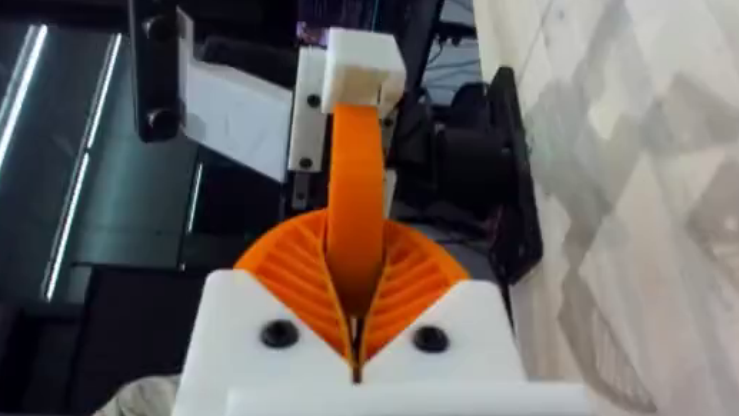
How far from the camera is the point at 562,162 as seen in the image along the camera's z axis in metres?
0.386

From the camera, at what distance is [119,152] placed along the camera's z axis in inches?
123.04

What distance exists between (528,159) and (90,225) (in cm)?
310.0

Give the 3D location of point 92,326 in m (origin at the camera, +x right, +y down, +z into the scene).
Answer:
(-0.877, 0.376, 1.621)

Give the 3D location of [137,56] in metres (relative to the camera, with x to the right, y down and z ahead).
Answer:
(-0.152, -0.100, 0.332)

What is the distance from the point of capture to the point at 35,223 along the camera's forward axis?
2805 mm

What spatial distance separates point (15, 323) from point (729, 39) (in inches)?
88.71

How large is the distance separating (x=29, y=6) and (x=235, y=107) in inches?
135.17

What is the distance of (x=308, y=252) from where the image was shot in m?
0.147

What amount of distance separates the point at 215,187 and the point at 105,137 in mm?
750

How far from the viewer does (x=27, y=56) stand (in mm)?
3009

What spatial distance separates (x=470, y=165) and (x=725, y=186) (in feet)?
0.708

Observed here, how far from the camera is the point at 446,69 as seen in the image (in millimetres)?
2692

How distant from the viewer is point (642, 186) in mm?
295

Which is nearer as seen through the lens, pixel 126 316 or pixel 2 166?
pixel 126 316

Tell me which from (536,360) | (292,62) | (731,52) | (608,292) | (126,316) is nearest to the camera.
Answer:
(731,52)

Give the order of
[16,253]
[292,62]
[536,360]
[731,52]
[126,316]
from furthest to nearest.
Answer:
[16,253], [126,316], [536,360], [292,62], [731,52]

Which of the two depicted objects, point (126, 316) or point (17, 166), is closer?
point (126, 316)

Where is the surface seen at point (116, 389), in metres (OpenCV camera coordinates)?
(-0.767, 0.551, 1.563)

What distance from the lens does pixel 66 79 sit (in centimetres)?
305.6

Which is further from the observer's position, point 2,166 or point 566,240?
point 2,166

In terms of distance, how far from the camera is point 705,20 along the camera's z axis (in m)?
0.257

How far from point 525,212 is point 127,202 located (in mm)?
3065
